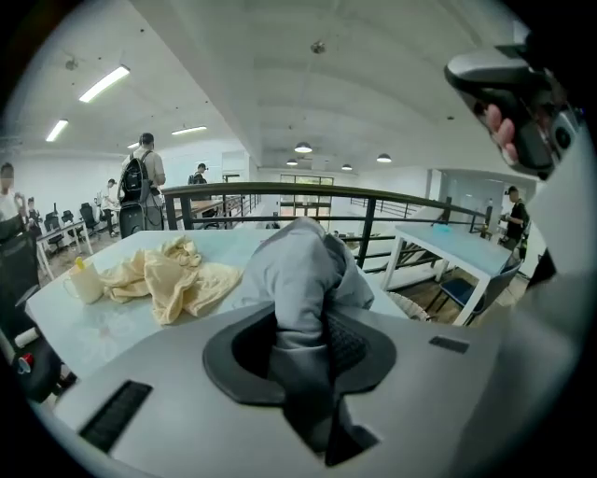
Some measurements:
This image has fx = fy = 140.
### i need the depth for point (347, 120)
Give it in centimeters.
I'd estimate 380.8 cm.

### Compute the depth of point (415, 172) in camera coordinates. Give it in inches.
That's 156.7 in.

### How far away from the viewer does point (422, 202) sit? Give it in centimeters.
Looks like 108.9 cm.

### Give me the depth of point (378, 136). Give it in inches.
That's 175.0 in.

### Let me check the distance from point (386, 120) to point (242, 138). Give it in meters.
About 4.416 m apart.

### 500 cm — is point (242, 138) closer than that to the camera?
Yes.

